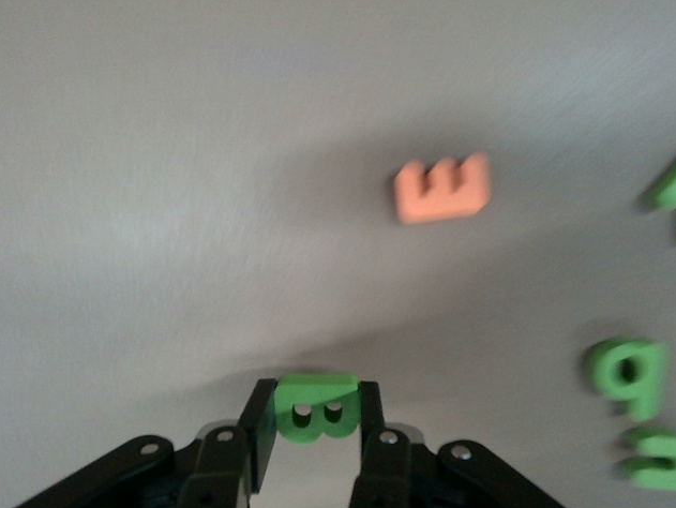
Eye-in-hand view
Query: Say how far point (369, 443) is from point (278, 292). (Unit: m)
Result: 0.075 metres
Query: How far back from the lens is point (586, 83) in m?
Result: 0.156 metres
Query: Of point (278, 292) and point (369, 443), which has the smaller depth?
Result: Point (369, 443)
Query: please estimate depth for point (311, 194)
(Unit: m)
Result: 0.164 metres
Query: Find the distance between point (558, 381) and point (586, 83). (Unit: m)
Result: 0.120 metres
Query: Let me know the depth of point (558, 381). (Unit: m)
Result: 0.173 metres
